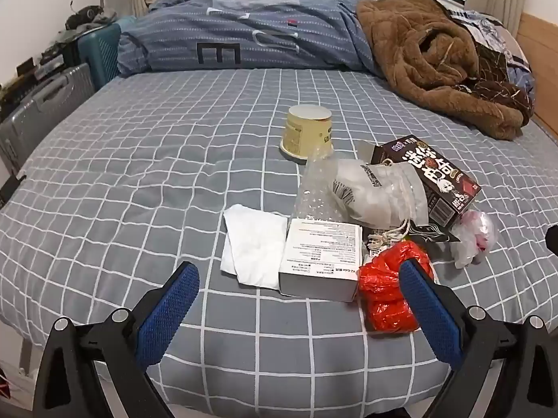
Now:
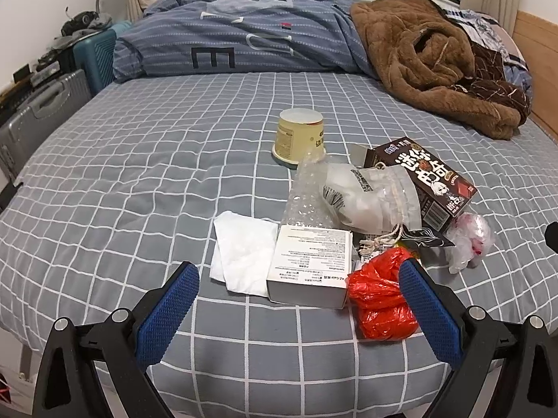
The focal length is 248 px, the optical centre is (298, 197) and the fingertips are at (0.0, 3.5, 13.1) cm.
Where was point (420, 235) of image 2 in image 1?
[426, 230]
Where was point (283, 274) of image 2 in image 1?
[295, 266]
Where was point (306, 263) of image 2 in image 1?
[318, 255]
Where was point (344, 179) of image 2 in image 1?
[353, 174]
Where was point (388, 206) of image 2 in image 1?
[396, 201]
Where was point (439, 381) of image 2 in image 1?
[444, 375]
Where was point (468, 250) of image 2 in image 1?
[473, 246]
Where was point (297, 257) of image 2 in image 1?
[309, 250]
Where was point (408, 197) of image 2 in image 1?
[416, 193]
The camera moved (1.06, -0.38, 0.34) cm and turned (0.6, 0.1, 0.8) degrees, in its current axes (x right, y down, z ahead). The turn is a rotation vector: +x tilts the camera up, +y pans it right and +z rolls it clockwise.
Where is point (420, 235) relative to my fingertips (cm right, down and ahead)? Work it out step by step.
Match in image 1: (426, 230)
Lens distortion: too large to triangulate
Depth ≈ 25.2 cm
Right of the camera ≈ 13.7 cm
Down from the camera ≈ 4.3 cm
Offset = (right, down, depth) - fingertips = (13.7, 4.3, 25.2) - (0.0, 3.5, 13.1) = (13.7, 0.8, 12.1) cm
Between the fingers? no
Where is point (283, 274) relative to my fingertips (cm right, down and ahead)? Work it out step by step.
Match in image 1: (295, 266)
Lens distortion: small
Without the rotation = (295, 266) rotated by (-0.6, -0.1, -0.8) degrees = (296, 269)
Disparity in x = 296 - 283 = 13 px
Pixels from centre = 296 - 298 = -2 px
Depth = (focal length * move right - pixels from centre * move ahead) / disparity = (248 * 1.06 - (-2) * 0.34) / 13 = (262.88 - (-0.68)) / 13 = 263.56 / 13 = 20.3 cm
Right of the camera ≈ -1.3 cm
Down from the camera ≈ 6.6 cm
Offset = (right, down, depth) - fingertips = (-1.3, 6.6, 20.3) - (0.0, 3.5, 13.1) = (-1.3, 3.1, 7.2) cm
Between the fingers? no
